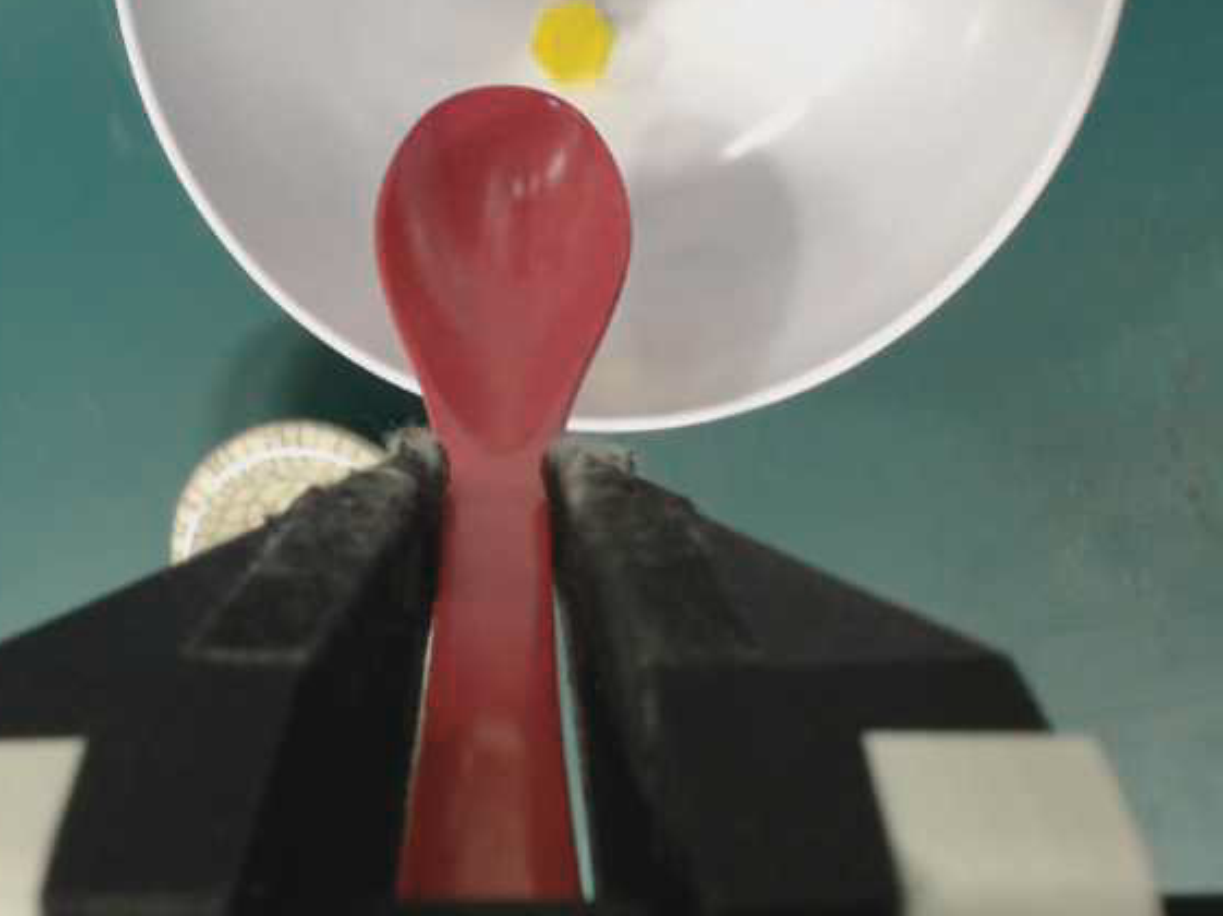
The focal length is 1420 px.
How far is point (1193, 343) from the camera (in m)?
0.260
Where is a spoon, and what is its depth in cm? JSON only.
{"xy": [500, 306], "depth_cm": 16.7}
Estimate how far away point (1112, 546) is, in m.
0.271
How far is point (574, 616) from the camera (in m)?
0.129
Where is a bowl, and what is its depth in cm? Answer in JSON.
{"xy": [918, 262], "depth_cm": 20.9}
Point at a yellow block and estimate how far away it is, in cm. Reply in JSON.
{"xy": [570, 35], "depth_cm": 24.6}
